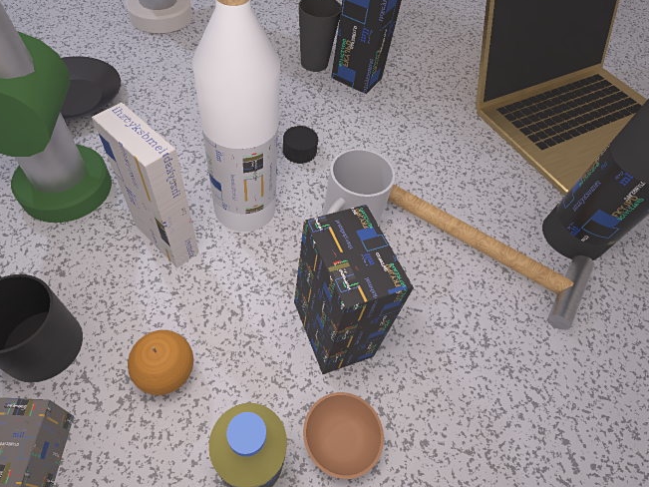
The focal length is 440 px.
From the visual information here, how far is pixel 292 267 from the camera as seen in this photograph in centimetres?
58.2

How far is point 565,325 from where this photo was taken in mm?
564

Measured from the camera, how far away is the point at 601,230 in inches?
23.05

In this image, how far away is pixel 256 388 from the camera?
48.9 cm

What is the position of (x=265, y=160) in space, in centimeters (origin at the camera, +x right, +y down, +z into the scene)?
(-6.9, -9.7, 51.2)

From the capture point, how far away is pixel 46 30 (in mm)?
817

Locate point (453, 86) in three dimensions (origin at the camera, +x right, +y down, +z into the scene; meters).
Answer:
(0.239, -0.294, 0.845)

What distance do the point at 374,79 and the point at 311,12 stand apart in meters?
0.16

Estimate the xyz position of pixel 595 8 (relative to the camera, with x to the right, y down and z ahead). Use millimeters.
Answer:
(481, -418, 821)

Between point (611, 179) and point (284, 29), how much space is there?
65.7cm

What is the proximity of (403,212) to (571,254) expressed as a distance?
0.776 feet

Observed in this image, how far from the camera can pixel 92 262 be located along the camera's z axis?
0.55 metres

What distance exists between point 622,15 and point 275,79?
102.9cm

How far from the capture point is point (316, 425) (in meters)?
0.47

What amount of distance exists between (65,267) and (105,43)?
49.6cm

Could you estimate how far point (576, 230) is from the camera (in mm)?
606

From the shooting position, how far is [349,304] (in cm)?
36.9

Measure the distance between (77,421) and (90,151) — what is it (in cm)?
36.6
